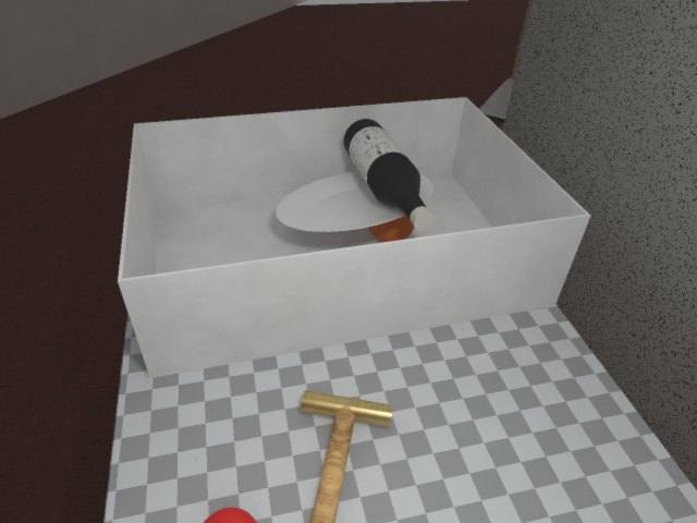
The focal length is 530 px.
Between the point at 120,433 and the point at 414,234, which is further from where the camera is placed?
the point at 414,234

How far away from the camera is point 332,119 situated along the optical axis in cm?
95.7

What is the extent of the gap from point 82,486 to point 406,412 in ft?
3.40

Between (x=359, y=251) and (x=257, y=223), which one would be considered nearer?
(x=359, y=251)

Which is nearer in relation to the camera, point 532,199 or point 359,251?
point 359,251

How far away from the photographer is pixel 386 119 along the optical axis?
38.78 inches

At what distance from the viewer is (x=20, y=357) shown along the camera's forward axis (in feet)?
5.24

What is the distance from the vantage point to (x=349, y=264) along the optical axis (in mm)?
652

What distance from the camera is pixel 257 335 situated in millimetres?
690

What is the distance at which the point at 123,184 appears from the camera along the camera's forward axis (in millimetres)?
2353

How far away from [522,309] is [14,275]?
5.926 ft

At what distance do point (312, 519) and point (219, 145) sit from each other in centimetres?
64.1

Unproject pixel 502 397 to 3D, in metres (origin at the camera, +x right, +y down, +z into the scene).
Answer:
(0.200, 0.176, 0.684)

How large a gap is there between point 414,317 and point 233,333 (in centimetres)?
25.2

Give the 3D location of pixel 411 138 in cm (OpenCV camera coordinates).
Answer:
(12.2, -23.8, 102.6)

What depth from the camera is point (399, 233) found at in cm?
87.2

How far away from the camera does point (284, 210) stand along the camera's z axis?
33.98 inches
